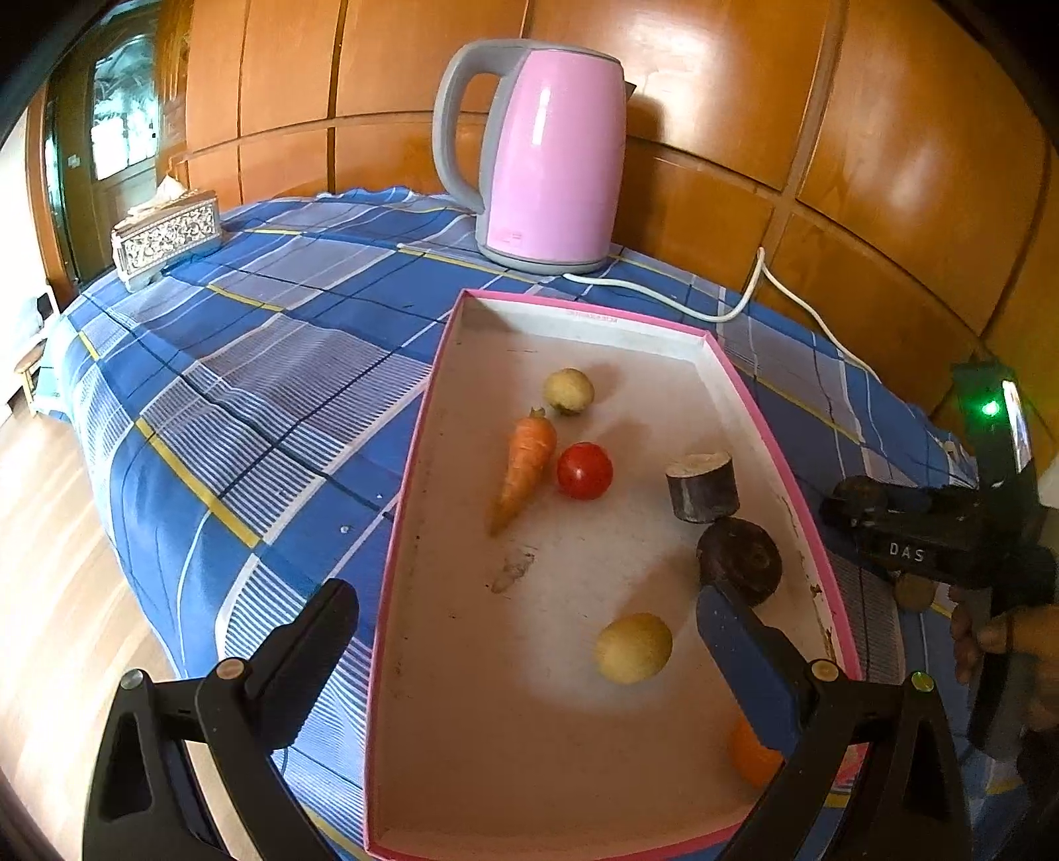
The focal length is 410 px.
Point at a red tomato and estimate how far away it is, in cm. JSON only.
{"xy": [586, 470], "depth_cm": 17.7}
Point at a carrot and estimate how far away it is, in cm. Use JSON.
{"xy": [531, 446], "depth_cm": 18.4}
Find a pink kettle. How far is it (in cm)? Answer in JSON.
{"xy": [553, 144], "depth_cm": 27.9}
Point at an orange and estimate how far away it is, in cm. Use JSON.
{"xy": [755, 760], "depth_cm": 9.6}
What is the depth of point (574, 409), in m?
0.22
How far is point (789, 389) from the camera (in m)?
0.32
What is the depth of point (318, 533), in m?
0.16
